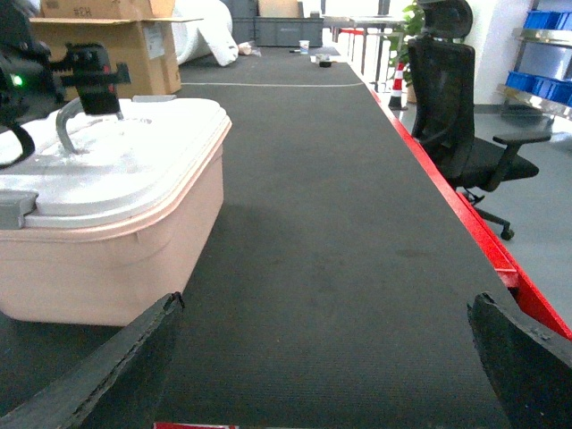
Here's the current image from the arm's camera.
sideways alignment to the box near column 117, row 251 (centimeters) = left by 15.4
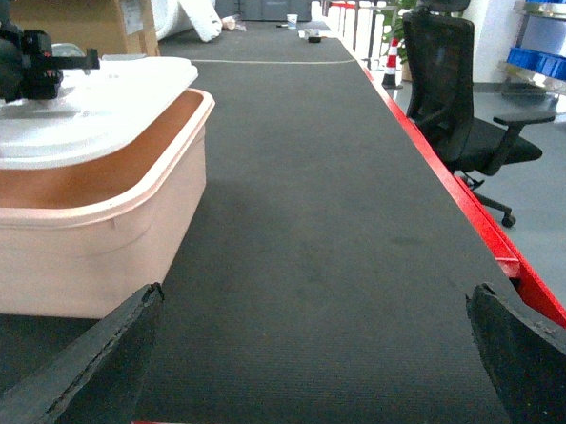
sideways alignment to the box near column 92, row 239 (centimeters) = left by 15.4
